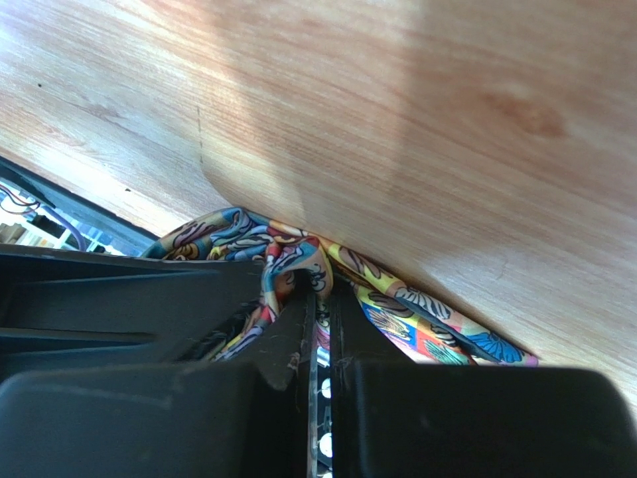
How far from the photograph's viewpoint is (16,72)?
125 mm

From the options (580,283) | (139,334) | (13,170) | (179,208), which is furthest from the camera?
(13,170)

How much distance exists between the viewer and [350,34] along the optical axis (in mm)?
48

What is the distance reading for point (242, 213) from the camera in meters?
0.135

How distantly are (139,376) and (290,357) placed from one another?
1.84 inches

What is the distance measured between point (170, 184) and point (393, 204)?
0.102 metres

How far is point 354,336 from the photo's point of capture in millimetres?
91

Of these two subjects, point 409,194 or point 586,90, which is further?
point 409,194

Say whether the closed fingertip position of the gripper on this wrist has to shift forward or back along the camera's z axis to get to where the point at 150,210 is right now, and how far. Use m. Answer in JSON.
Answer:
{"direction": "forward", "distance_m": 0.088}

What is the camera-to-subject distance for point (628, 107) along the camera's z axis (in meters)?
0.039

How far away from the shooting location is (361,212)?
0.093 m

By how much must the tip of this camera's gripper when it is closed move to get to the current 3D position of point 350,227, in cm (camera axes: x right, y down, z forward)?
(0.5, -2.0, -4.4)

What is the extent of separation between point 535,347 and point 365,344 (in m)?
0.063

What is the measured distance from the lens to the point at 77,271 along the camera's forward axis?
5.01 inches

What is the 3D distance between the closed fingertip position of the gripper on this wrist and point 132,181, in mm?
100

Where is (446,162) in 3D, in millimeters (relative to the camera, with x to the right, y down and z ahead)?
(18, -11, 61)

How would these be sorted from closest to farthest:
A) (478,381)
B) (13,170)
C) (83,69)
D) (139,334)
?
(478,381) → (83,69) → (139,334) → (13,170)

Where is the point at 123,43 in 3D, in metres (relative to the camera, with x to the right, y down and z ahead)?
(-0.035, -0.035, 0.076)

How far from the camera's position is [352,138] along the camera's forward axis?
68 mm

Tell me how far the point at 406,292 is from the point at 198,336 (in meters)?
0.059

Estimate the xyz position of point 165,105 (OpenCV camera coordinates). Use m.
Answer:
(-0.033, -0.029, 0.093)

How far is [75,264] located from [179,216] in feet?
0.268

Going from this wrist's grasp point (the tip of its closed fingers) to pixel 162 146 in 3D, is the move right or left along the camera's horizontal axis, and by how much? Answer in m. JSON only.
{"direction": "left", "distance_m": 0.046}

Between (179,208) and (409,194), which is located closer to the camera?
(409,194)

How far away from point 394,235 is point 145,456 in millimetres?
73

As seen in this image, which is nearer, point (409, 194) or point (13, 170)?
point (409, 194)

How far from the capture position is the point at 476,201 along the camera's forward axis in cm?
6.6
